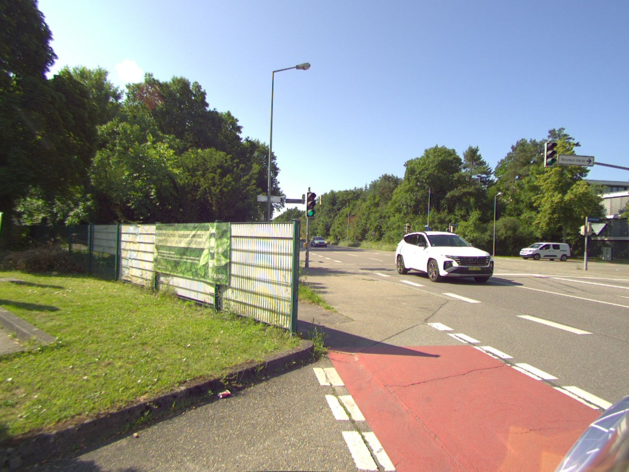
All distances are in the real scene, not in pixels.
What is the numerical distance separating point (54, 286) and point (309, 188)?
12050mm

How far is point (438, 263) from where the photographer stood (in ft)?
42.1

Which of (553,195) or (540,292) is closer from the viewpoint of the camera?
(540,292)

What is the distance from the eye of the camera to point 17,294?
21.9 ft

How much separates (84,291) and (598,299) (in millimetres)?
11317

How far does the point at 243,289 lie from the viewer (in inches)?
241

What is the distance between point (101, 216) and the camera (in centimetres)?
1827

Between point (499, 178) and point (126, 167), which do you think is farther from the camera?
point (499, 178)

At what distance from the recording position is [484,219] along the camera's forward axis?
56.5 m

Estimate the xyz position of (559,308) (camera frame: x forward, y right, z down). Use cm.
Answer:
(813, 486, 140)

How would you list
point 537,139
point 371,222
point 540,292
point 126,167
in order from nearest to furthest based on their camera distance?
1. point 540,292
2. point 126,167
3. point 537,139
4. point 371,222

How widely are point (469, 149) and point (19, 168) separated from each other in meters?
57.4

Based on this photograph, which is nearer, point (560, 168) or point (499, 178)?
point (560, 168)

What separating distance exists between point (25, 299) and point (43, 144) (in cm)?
894

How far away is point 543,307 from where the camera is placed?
27.1ft

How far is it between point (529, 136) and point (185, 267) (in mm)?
66816

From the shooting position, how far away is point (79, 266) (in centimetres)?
1151

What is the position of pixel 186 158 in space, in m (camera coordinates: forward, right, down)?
(15.80, -5.30, -3.08)

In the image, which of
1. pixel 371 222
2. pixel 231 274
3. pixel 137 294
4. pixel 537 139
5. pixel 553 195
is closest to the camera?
pixel 231 274

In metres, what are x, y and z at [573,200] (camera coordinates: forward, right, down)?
(43.91, 27.82, -3.64)

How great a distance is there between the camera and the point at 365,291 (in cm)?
1011

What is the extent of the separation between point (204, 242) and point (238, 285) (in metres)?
1.22

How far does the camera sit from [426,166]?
5963 centimetres
